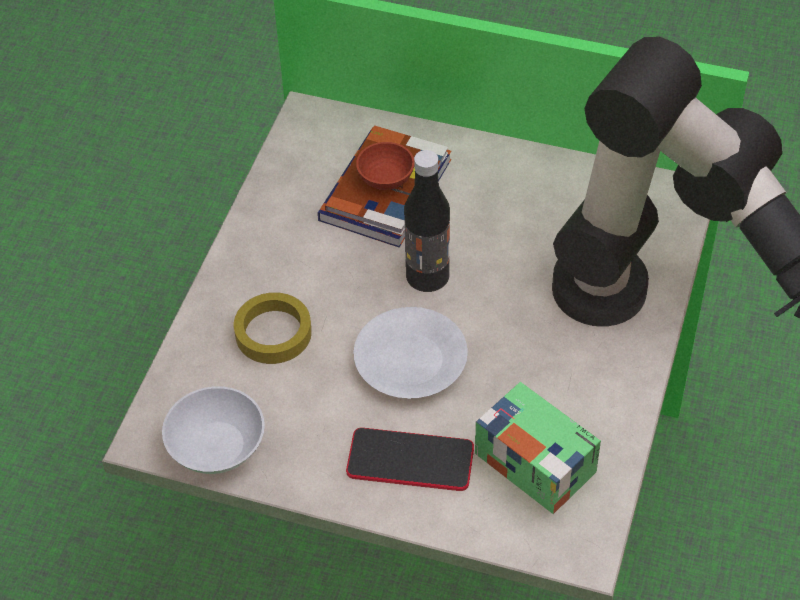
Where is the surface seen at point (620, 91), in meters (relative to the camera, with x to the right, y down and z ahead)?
(0.249, -0.236, 1.799)

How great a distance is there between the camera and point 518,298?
216.1cm

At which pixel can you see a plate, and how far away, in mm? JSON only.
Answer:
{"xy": [410, 352], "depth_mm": 2102}

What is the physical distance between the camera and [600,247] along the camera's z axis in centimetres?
201.1

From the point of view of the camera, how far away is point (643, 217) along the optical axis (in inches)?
80.61

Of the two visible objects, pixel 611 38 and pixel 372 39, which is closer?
pixel 372 39

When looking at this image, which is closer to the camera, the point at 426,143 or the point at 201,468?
the point at 201,468

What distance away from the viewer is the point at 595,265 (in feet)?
6.701

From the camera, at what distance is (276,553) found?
2.606m

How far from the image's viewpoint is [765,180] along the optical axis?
193.9cm

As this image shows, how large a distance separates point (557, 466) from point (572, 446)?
3.5cm

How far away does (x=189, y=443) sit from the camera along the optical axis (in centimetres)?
201.9

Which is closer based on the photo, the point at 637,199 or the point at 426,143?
the point at 637,199

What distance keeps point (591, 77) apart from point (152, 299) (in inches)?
42.35

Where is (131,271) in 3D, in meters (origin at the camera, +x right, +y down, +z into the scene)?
(-0.504, -0.054, 2.989)

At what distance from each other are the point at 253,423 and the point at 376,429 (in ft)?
0.512

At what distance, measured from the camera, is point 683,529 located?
2.618 metres

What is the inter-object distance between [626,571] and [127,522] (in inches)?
32.52

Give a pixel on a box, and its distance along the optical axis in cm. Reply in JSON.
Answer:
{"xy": [536, 447], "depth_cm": 192.3}
